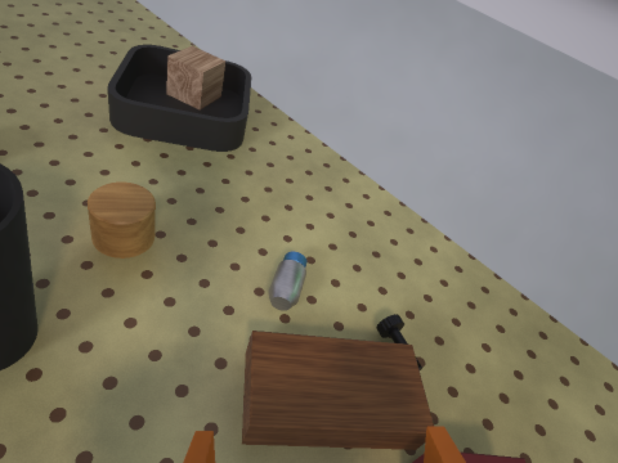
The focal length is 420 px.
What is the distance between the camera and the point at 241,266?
322mm

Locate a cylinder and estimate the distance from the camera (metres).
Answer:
[121, 219], 0.276 metres

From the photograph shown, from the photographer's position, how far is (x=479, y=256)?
1.454 meters

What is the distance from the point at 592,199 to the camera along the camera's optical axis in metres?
1.975

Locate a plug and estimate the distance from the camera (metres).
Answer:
(287, 282), 0.294 metres

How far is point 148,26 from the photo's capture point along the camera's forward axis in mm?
577

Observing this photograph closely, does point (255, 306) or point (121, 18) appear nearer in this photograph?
point (255, 306)

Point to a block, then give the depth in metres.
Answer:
[332,394], 0.238 metres

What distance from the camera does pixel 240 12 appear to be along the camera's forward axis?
99.02 inches

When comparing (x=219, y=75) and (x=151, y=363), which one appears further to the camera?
(x=219, y=75)

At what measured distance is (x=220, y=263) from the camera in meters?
0.319

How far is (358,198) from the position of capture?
0.423 m

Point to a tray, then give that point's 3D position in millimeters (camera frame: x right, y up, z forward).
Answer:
[171,124], at (-128, 100, 392)

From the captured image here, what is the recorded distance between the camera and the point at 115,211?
280 mm

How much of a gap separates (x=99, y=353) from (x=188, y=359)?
51mm

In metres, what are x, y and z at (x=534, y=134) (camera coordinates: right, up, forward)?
(1.244, 0.535, 2.355)

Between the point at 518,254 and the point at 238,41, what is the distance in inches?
66.55

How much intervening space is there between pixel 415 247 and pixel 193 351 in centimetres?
22.2

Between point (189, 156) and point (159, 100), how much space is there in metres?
0.095

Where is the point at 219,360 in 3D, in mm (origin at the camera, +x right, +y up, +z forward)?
(-56, -81, 264)

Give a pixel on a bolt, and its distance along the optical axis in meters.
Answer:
(393, 331), 0.301 meters
